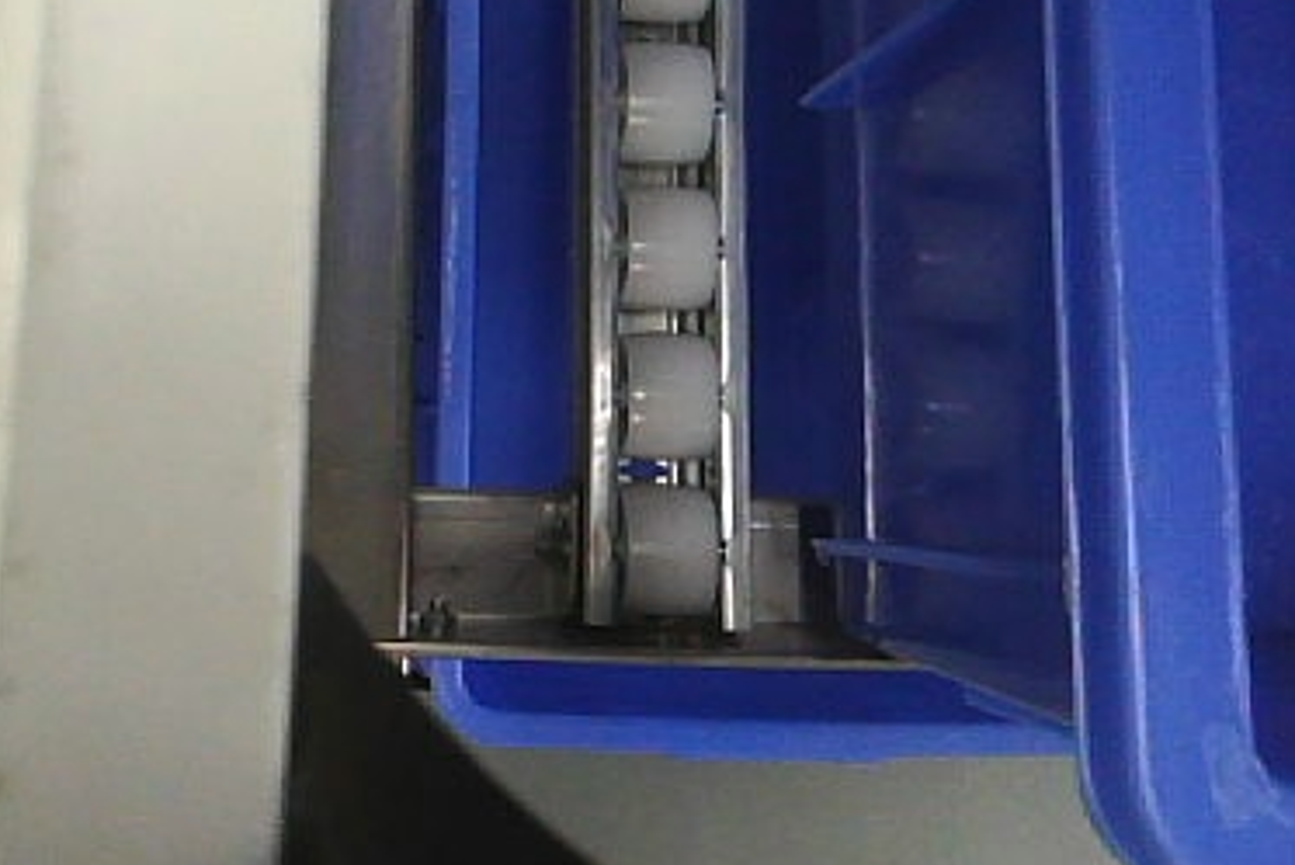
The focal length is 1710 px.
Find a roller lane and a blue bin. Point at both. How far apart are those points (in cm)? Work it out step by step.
Roller lane: pixel (671, 53), depth: about 41.4 cm
Blue bin: pixel (1293, 123), depth: about 41.3 cm
Offset across the image: about 14.9 cm
Depth offset = 41.4 - 41.3 = 0.1 cm
Straight-line distance = sqrt(offset across the image^2 + depth offset^2) = sqrt(14.9^2 + 0.1^2) = 14.9 cm
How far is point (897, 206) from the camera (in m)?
0.334
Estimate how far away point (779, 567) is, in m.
0.387
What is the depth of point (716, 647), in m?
0.361
